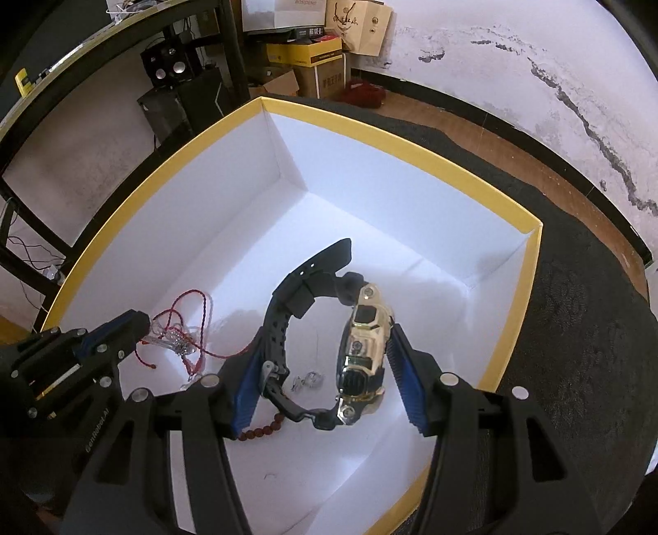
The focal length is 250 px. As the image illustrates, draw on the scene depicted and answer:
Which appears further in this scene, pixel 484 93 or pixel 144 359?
pixel 484 93

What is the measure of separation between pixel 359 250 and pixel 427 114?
1.313 metres

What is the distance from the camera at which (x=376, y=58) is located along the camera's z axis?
42.42 inches

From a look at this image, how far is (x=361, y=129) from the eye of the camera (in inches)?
6.10

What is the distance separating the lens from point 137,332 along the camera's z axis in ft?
0.398

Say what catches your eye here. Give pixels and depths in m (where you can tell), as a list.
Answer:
- yellow-rimmed box (513, 296): 0.109 m
- clear trinket (175, 341)
- watch (362, 350): 0.087 m

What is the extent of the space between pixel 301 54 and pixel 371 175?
105.0cm

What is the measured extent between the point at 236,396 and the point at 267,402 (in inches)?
4.86

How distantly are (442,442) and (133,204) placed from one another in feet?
0.721

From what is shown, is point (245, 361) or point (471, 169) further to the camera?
point (471, 169)

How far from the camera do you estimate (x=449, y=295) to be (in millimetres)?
207

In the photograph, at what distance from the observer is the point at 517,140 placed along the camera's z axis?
3.247 feet

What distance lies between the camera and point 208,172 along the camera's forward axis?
0.188 m

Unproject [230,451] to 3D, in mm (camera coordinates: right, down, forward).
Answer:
(-82, 149, 155)

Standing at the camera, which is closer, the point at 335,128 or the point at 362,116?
the point at 335,128

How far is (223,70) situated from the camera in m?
0.673

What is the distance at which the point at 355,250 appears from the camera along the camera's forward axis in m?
0.230

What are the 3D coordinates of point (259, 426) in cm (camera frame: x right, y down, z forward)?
(-5.6, 12.4, 16.5)
